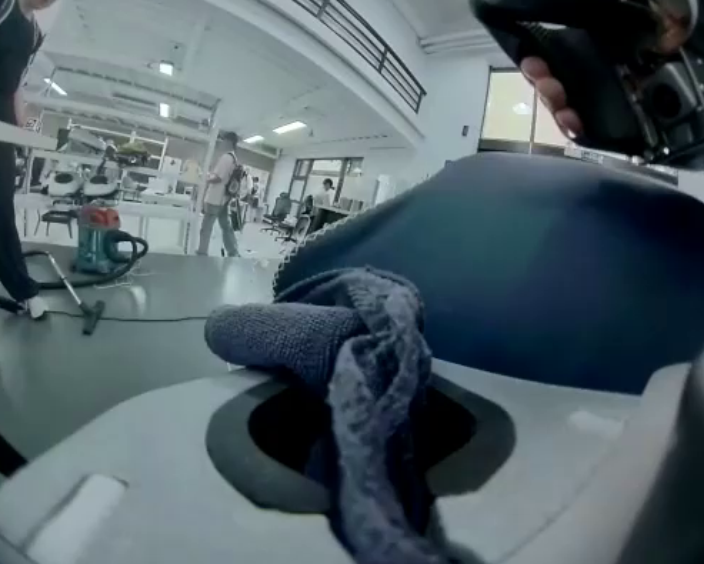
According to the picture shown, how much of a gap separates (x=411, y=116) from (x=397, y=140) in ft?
1.884

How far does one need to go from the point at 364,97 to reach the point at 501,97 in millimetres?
2701

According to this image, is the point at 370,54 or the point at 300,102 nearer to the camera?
the point at 370,54

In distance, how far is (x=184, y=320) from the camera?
102.1 centimetres

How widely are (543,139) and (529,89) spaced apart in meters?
1.104

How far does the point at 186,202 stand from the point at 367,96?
9.055 feet

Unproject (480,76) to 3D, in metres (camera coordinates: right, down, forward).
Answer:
(2.387, -3.751, 2.492)

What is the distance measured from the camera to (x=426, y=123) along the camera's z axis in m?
3.299

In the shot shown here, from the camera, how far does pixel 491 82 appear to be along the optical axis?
2524mm

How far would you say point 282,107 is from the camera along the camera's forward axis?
3355 mm

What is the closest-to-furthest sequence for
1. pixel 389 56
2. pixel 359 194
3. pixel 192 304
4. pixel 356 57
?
pixel 192 304 < pixel 356 57 < pixel 389 56 < pixel 359 194

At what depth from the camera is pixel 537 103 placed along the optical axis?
2136mm

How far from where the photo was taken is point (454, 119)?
2971 millimetres

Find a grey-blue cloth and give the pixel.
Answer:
(370, 359)

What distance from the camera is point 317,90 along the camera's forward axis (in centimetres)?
259.0

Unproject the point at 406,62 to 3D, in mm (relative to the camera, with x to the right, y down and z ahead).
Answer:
(954, -3983, 2636)

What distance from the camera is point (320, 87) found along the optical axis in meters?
2.504

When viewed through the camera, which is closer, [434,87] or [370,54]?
[370,54]
